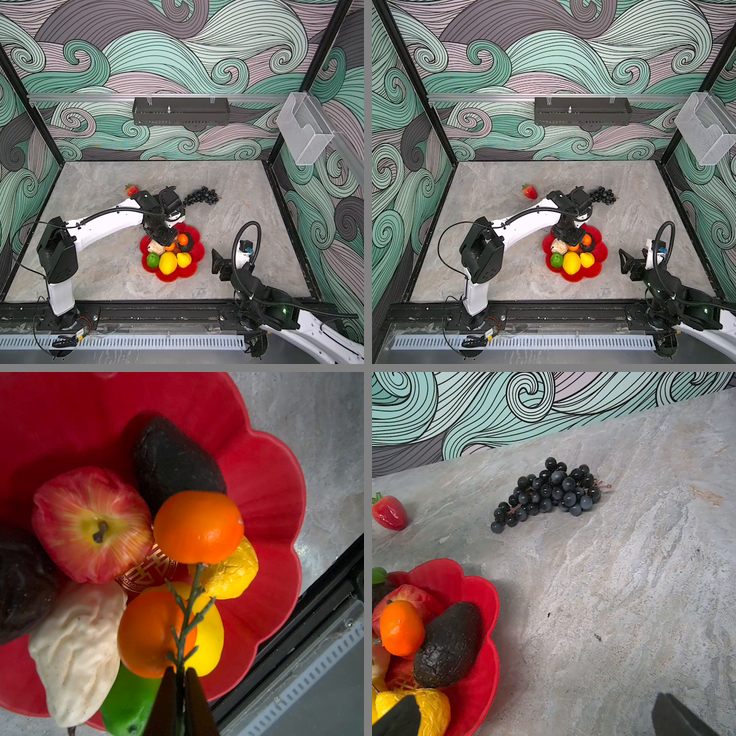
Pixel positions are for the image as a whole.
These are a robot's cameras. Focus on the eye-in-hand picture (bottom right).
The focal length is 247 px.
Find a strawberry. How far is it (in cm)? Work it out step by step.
Position in the image: (389, 512)
Edge pixels: (374, 518), (402, 505)
Span in pixels = sqrt((402 - 374)**2 + (518 - 505)**2) = 31 px
True span ~ 5.8 cm
Distance = focal length * true span / span in pixels = 247 * 5.8 / 31 = 46.2 cm
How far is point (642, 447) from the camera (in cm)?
44.1
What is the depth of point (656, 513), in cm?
33.2
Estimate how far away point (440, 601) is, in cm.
31.5
